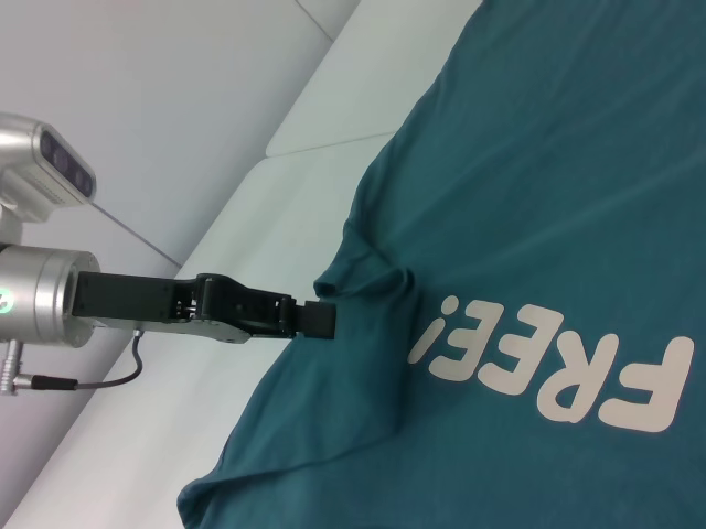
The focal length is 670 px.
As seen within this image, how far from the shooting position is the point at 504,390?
1.144ft

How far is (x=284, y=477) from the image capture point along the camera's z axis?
0.433 m

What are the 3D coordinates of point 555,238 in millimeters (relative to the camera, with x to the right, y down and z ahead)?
(114, -16, 389)

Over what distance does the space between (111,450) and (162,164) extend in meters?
0.375

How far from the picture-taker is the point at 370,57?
0.811 metres

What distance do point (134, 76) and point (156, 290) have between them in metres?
0.587

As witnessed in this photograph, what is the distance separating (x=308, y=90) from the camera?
0.902m

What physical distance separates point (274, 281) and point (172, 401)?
146 millimetres

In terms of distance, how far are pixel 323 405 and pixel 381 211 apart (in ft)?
0.588

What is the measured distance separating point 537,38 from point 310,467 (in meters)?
0.377

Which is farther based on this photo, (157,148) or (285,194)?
(157,148)

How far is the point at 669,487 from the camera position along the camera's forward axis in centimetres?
26.2

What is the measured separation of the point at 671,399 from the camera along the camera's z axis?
282mm

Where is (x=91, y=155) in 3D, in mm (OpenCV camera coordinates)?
(-324, -134, 815)

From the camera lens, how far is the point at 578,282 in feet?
1.169

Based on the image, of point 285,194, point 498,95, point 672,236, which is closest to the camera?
point 672,236

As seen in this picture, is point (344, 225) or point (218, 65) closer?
point (344, 225)

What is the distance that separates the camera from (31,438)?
80.4 cm

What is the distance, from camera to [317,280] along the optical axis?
546mm

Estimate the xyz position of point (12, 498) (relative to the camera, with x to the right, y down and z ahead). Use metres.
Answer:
(-0.404, 0.271, 0.785)

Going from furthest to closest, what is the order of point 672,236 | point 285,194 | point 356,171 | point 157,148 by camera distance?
point 157,148 > point 285,194 > point 356,171 > point 672,236

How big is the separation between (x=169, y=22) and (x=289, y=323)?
635mm

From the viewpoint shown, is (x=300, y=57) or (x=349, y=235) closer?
(x=349, y=235)
